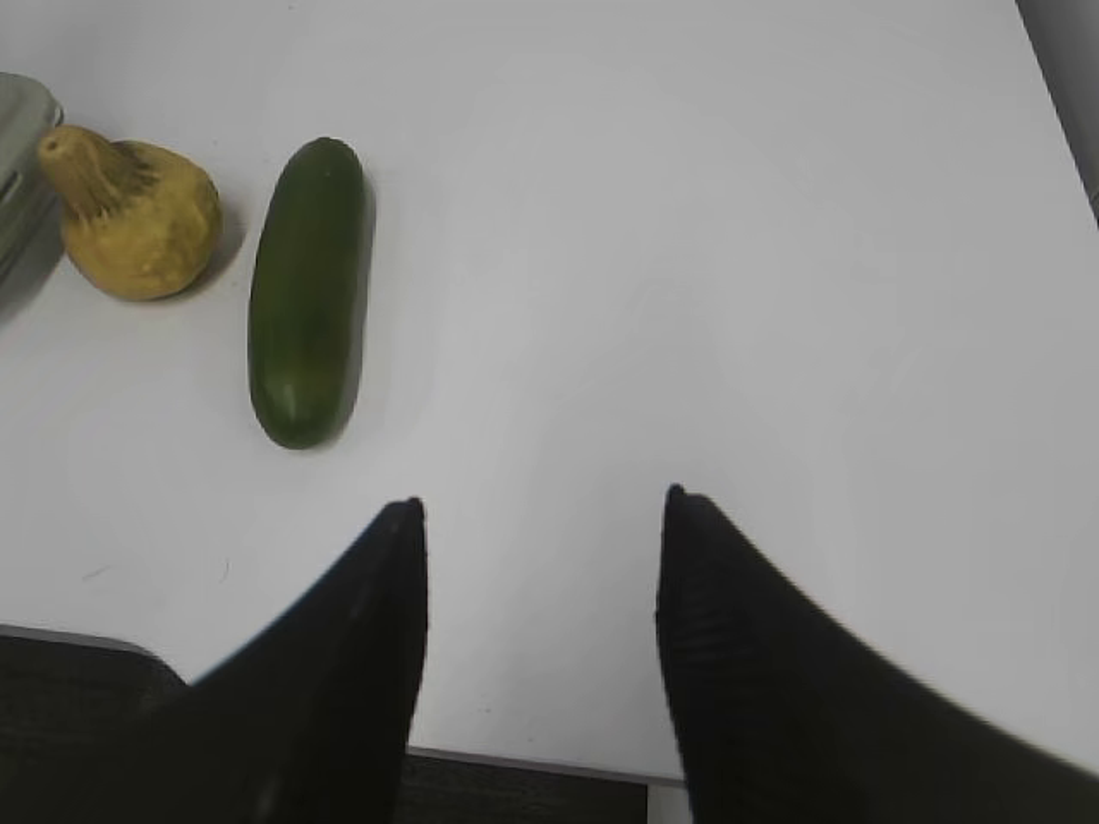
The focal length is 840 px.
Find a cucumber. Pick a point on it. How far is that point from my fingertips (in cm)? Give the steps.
Where the fingertips would meet: at (545, 557), depth ≈ 12.1 cm
Cucumber: at (306, 304), depth ≈ 36.8 cm
Ahead = object depth - fingertip depth = 36.8 - 12.1 = 24.7 cm
Right of the fingertips ≈ -10.7 cm
Down from the fingertips ≈ -5.9 cm
Total distance = sqrt(ahead^2 + right^2 + down^2) = sqrt(24.7^2 + (-10.7)^2 + (-5.9)^2) = 27.6 cm
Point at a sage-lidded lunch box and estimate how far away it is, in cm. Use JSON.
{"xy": [28, 107], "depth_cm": 39.9}
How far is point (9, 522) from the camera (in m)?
0.35
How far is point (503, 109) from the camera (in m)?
0.51
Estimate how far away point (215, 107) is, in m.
0.49
